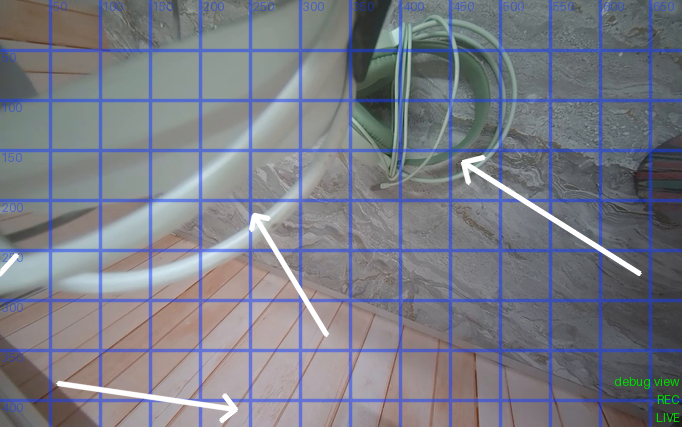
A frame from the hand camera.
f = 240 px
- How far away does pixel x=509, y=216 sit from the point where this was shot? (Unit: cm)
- 33.5 cm
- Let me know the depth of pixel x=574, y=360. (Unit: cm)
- 36.9 cm
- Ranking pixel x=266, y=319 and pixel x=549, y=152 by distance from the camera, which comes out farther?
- Pixel x=266, y=319
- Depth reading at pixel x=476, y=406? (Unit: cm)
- 38.5 cm
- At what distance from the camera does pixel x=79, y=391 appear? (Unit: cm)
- 38.3 cm
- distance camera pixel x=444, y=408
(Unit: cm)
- 38.2 cm
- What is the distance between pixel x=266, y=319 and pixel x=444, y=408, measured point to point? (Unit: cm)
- 36.0 cm
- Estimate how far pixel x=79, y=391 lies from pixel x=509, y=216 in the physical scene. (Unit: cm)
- 70.9 cm
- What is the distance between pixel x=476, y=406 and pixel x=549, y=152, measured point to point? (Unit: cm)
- 37.7 cm
